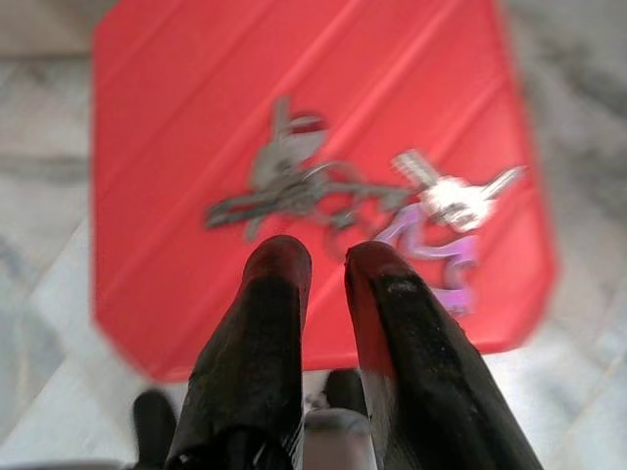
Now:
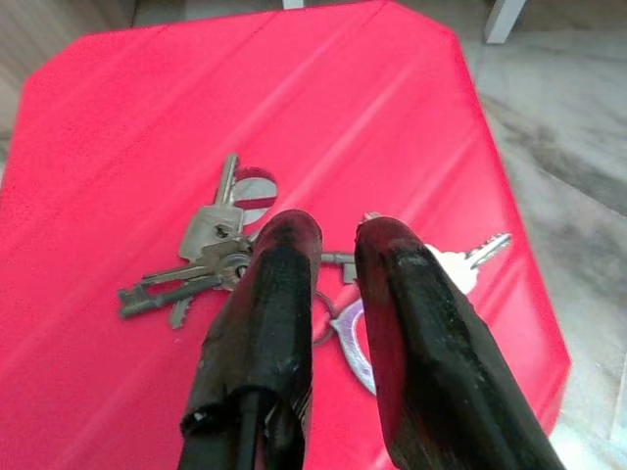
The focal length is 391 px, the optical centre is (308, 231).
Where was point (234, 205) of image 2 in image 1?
[291, 140]
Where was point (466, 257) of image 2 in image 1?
[482, 190]
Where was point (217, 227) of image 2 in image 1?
[278, 163]
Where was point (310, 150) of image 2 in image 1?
[354, 92]
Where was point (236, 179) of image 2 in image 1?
[291, 119]
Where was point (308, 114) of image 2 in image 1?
[352, 57]
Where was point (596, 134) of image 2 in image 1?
out of view
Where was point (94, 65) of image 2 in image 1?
[157, 7]
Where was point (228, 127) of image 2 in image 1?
[283, 70]
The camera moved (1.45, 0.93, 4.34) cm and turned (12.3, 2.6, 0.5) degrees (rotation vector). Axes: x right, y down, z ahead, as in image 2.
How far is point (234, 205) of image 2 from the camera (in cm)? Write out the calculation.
Same point in image 1: (291, 140)
Lens distortion: small
With the camera's turn undone = (291, 140) rotated by (-12.3, -2.6, -0.5) degrees = (273, 226)
Parallax in x = 273 - 234 = 39 px
Pixels from centre = 273 - 308 = -35 px
Depth = (focal length * move right - pixels from centre * move ahead) / parallax = (391 * 1.45 - (-35) * 4.34) / 39 = (566.95 - (-151.9)) / 39 = 718.85 / 39 = 18.4 cm
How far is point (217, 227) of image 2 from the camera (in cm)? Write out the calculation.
Same point in image 1: (278, 163)
Lens distortion: small
With the camera's turn undone = (278, 163) rotated by (-12.3, -2.6, -0.5) degrees = (260, 248)
Parallax in x = 260 - 217 = 43 px
Pixels from centre = 260 - 308 = -48 px
Depth = (focal length * move right - pixels from centre * move ahead) / parallax = (391 * 1.45 - (-48) * 4.34) / 43 = (566.95 - (-208.32)) / 43 = 775.27 / 43 = 18.0 cm
